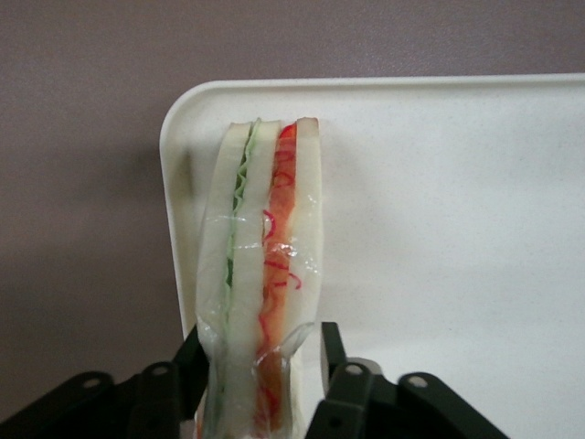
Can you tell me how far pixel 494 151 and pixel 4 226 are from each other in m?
0.286

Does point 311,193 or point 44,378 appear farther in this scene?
point 44,378

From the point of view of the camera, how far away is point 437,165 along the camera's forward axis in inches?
7.55

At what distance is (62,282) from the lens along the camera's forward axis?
22.2 centimetres

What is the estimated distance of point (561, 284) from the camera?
209 millimetres

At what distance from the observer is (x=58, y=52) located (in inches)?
7.22

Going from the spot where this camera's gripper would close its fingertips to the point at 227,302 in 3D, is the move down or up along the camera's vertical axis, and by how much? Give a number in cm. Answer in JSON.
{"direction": "up", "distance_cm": 2.4}

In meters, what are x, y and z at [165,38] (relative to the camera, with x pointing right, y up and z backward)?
(-0.066, 0.094, -0.179)

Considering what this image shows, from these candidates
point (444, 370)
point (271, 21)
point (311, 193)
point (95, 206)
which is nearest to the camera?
point (311, 193)

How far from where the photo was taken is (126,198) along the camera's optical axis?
205 millimetres

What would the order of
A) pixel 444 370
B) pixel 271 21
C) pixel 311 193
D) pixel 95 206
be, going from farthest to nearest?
pixel 444 370 > pixel 95 206 > pixel 271 21 > pixel 311 193

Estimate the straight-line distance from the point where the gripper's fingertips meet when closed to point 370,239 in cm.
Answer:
8.2

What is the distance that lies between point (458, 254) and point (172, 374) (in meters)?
0.166

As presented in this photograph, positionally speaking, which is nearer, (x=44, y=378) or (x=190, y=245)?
(x=190, y=245)

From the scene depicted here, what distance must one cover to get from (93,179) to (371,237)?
0.535 feet

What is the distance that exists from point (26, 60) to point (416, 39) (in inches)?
7.92

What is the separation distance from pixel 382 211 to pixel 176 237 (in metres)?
0.117

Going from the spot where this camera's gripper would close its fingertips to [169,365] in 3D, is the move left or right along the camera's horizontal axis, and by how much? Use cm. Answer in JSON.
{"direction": "left", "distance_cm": 2.9}

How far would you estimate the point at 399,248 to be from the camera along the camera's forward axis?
0.206 m

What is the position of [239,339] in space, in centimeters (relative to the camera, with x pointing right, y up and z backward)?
(-2.0, -4.1, -12.7)

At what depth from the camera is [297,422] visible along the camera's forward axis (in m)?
0.133

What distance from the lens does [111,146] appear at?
0.645 feet

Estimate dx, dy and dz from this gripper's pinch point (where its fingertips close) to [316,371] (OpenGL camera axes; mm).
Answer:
(26, -43, -66)

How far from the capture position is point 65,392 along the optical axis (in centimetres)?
10.2

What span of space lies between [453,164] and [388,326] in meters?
0.105

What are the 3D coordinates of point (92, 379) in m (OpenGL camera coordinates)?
(-0.062, -0.047, -0.107)

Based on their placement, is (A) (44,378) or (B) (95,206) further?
(A) (44,378)
